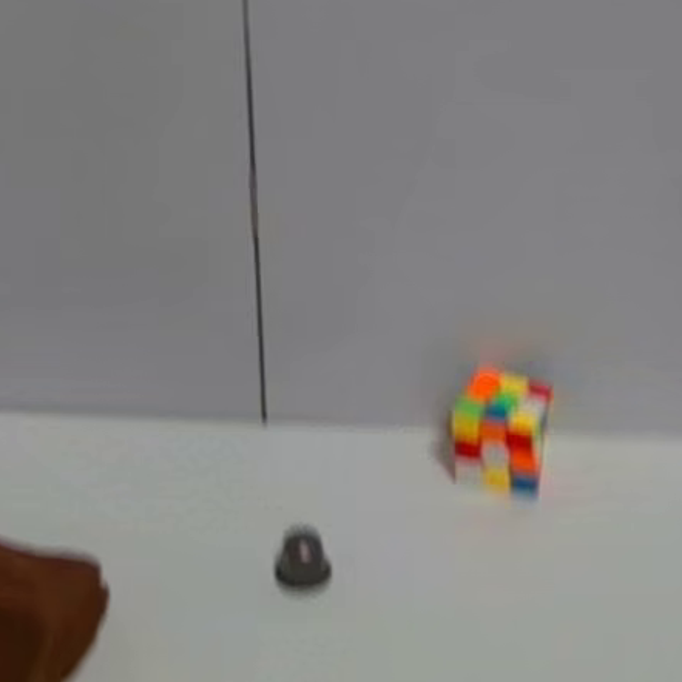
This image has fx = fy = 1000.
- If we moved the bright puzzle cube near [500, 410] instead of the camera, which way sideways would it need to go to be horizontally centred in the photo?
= left
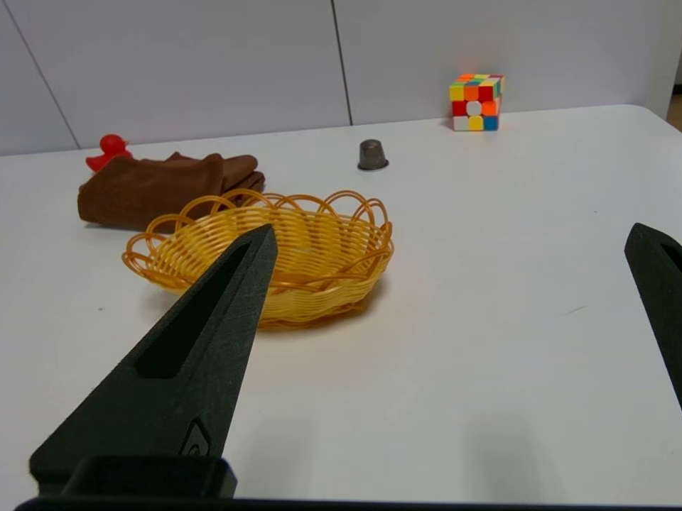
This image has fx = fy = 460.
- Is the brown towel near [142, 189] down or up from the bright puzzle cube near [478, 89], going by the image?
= down
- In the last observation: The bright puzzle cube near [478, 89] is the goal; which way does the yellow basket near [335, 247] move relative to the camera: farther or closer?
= farther
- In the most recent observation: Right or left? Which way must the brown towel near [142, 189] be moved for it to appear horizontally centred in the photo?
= right
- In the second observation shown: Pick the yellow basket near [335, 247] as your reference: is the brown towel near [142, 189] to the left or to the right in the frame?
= left
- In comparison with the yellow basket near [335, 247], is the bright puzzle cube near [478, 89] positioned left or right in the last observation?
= right
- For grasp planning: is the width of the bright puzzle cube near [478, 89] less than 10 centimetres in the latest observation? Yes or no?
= yes
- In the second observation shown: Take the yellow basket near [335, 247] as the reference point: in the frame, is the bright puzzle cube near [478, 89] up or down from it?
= up
